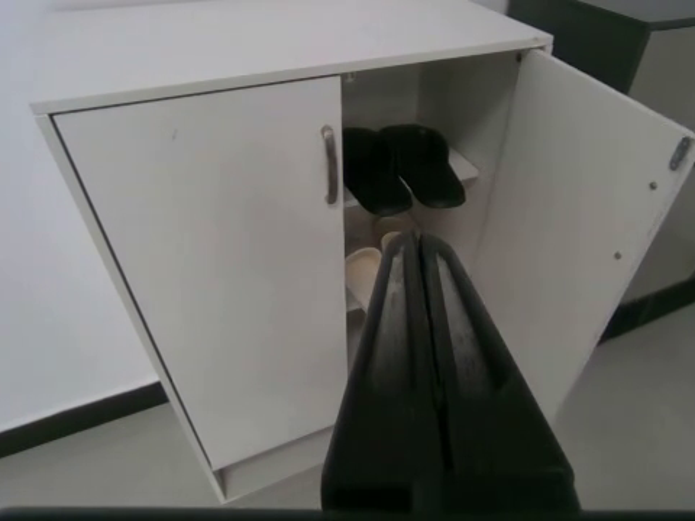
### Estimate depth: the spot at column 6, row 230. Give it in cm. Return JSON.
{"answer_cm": 78.7}

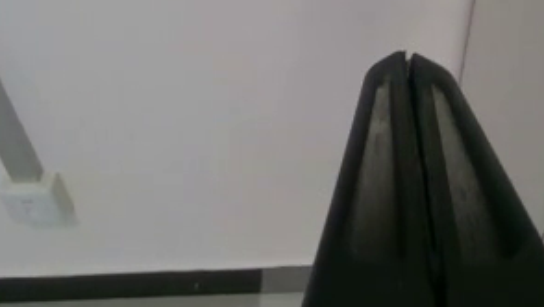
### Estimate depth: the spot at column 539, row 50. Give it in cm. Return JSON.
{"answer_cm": 48.7}

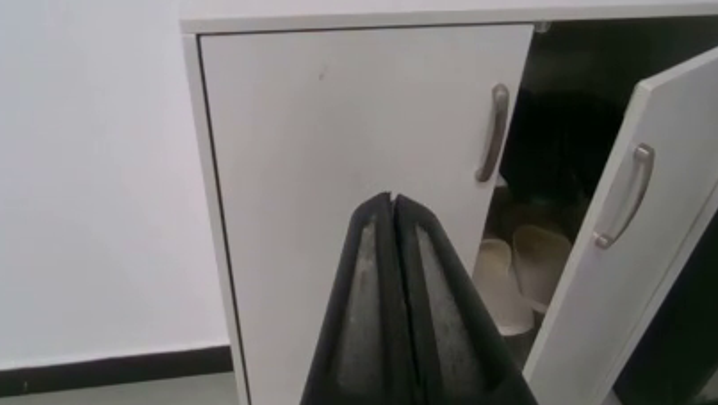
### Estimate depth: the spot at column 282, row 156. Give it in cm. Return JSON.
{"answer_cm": 50.2}

